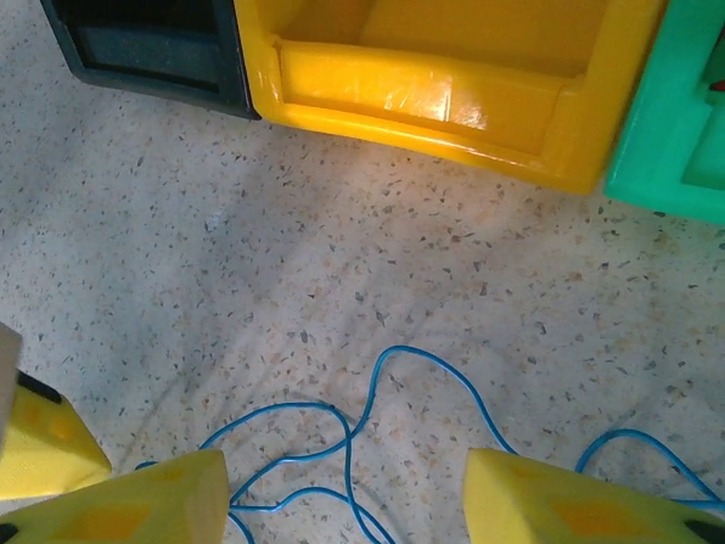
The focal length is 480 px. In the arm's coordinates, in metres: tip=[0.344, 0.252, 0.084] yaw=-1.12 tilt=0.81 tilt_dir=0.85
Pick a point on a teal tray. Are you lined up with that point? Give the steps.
Teal tray: pixel (667, 169)
Where the gripper would land if it went straight down: (428, 454)
Offset right in the image ~ 0.071 m
Offset up in the image ~ 0.067 m
Image right, in the arm's axes = (cos(yaw), sin(yaw)) = (cos(-1.12), sin(-1.12)) = (0.436, -0.900)
Image up, in the arm's axes = (-sin(yaw), cos(yaw)) = (0.900, 0.436)
Move = offset right * image right + offset up * image up = 0.071 * (0.436, -0.900) + 0.067 * (0.900, 0.436) = (0.091, -0.035) m
New position = tip + move = (0.344, 0.252) + (0.091, -0.035) = (0.435, 0.217) m
Length of the move = sqrt(0.091**2 + (-0.035)**2) = 0.097 m
Lined up (within 0.02 m)? 0.097 >= 0.02, so no
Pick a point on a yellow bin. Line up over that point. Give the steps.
Yellow bin: pixel (515, 88)
Where the gripper would land if it went straight down: (428, 454)
Offset right in the image ~ 0.040 m
Offset up in the image ~ 0.095 m
Image right, in the arm's axes = (cos(yaw), sin(yaw)) = (cos(-1.12), sin(-1.12)) = (0.436, -0.900)
Image up, in the arm's axes = (-sin(yaw), cos(yaw)) = (0.900, 0.436)
Move = offset right * image right + offset up * image up = 0.040 * (0.436, -0.900) + 0.095 * (0.900, 0.436) = (0.103, 0.005) m
New position = tip + move = (0.344, 0.252) + (0.103, 0.005) = (0.447, 0.257) m
Length of the move = sqrt(0.103**2 + 0.005**2) = 0.103 m
Already lined up (within 0.02 m)? 0.103 >= 0.02, so no
